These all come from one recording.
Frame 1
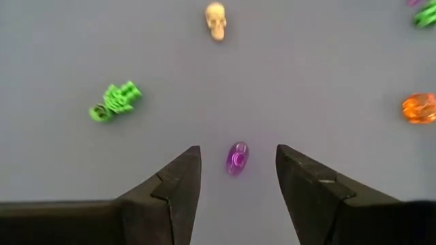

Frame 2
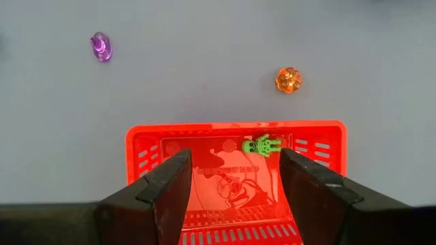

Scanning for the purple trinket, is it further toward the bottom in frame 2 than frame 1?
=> no
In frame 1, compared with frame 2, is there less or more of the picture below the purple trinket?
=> less
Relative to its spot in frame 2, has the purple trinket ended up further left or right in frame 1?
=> right
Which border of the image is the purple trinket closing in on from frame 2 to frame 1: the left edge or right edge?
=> right edge
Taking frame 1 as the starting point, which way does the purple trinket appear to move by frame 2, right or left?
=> left
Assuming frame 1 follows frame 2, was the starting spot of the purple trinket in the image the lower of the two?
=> no
